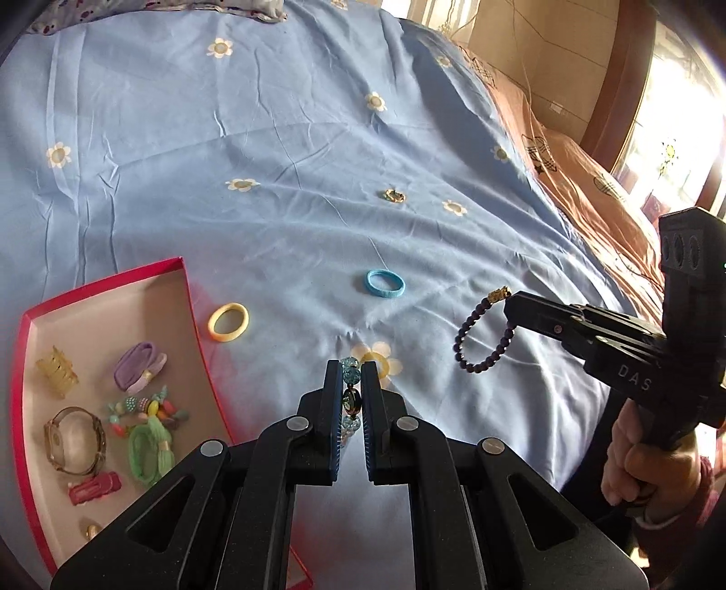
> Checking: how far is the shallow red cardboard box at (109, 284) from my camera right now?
approx. 195 mm
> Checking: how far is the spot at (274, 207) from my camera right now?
approx. 331 mm
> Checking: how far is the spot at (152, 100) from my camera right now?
approx. 276 mm
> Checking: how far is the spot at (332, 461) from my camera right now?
approx. 70 mm
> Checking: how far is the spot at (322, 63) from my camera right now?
approx. 403 mm
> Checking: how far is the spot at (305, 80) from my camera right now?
approx. 402 mm
